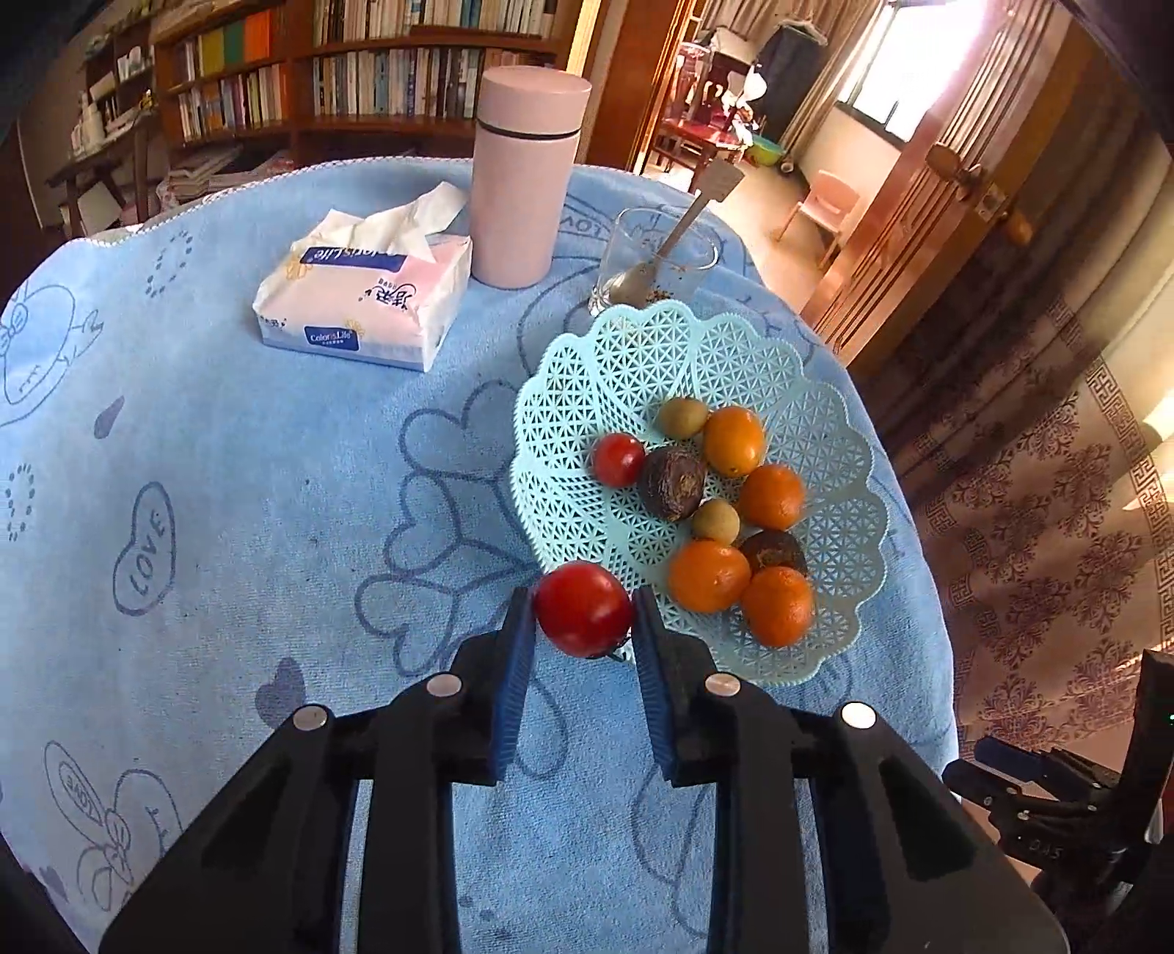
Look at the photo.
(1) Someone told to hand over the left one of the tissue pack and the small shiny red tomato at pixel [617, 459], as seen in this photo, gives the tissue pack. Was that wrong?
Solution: no
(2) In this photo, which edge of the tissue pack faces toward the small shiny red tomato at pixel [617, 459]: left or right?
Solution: right
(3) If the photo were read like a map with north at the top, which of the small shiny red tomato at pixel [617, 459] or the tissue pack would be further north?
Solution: the tissue pack
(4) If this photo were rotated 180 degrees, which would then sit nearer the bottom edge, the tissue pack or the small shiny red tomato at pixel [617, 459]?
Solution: the tissue pack
